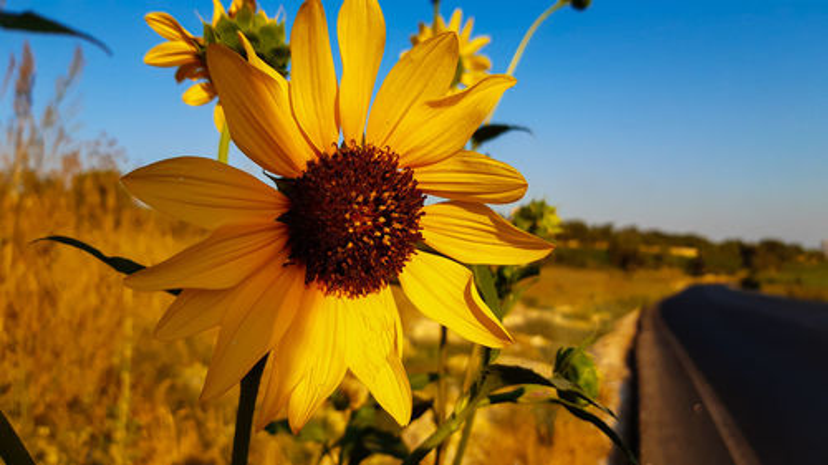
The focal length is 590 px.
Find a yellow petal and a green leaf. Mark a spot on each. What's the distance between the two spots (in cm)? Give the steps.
Yellow petal: pixel (206, 192), depth ≈ 11.7 cm
Green leaf: pixel (105, 258), depth ≈ 12.3 cm
Difference across the image ≈ 2.7 cm
Depth difference = 12.3 − 11.7 = 0.6 cm
Total distance = √(difference across the image² + depth difference²) = √(2.7² + 0.6²) = 2.8 cm
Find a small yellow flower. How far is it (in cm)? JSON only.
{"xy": [467, 47], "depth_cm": 41.9}
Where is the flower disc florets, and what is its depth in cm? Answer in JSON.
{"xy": [353, 219], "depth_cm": 14.5}
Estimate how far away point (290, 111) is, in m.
0.128
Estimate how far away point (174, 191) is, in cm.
11.2
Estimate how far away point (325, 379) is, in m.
0.133
